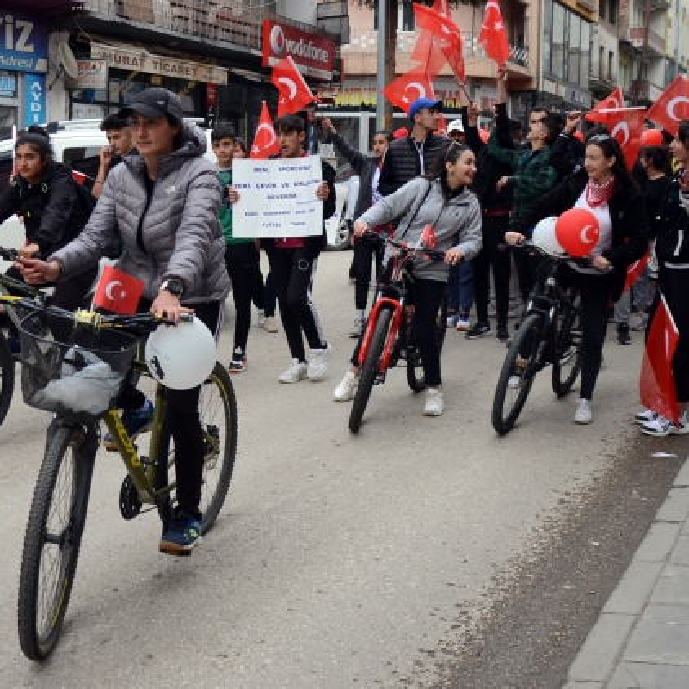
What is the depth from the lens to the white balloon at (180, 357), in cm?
392.0
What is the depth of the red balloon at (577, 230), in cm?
699.2
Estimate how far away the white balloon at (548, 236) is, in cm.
715.2
